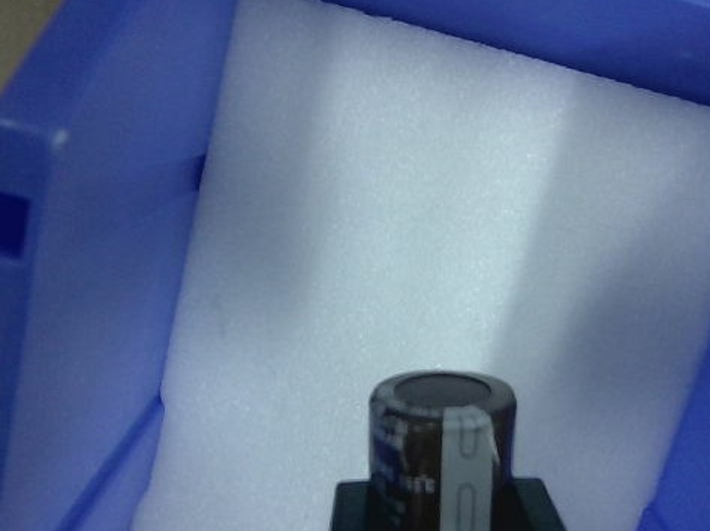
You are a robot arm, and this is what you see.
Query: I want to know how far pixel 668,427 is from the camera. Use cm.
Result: The depth is 26.7 centimeters.
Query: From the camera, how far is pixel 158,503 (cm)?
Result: Pixel 158,503 sits about 27.9 centimeters away.
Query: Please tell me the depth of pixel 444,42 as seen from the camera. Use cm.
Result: Around 23.7 centimeters.
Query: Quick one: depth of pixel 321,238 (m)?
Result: Close to 0.252 meters.
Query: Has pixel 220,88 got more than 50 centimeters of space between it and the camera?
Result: No.
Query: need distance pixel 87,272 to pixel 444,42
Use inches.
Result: Roughly 5.6 inches.
